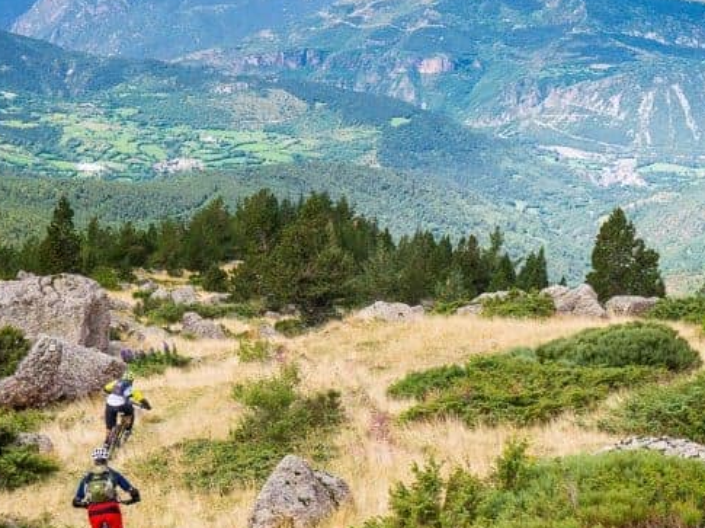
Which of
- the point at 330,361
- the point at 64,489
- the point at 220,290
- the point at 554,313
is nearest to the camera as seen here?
the point at 64,489

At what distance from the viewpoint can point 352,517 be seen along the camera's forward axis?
10260mm

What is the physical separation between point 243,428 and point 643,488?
10.2m

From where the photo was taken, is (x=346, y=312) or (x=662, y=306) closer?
(x=662, y=306)

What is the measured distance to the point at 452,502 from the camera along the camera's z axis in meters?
7.80

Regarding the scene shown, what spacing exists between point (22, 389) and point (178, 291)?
2761 cm

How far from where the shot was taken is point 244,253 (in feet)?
233

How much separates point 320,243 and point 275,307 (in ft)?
17.1

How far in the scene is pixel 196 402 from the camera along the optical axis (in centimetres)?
1967

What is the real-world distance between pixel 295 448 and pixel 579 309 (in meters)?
22.6

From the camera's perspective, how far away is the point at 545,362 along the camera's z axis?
18.2 meters

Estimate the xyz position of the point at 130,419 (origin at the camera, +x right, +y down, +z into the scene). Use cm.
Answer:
(-545, 382, 1597)

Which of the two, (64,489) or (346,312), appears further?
(346,312)

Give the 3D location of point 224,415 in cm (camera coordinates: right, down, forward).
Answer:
(-347, 410, 1778)

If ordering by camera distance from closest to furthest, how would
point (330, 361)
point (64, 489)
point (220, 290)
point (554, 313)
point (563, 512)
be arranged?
1. point (563, 512)
2. point (64, 489)
3. point (330, 361)
4. point (554, 313)
5. point (220, 290)

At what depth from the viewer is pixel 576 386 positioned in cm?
1548

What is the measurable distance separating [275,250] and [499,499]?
39008 millimetres

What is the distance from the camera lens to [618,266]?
63.5m

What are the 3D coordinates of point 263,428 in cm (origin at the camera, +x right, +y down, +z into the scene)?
(-207, 382, 1533)

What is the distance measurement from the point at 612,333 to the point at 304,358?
10.8 m

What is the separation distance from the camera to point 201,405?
63.1ft

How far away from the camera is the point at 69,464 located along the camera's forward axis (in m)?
14.8

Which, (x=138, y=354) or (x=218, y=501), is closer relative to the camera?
(x=218, y=501)
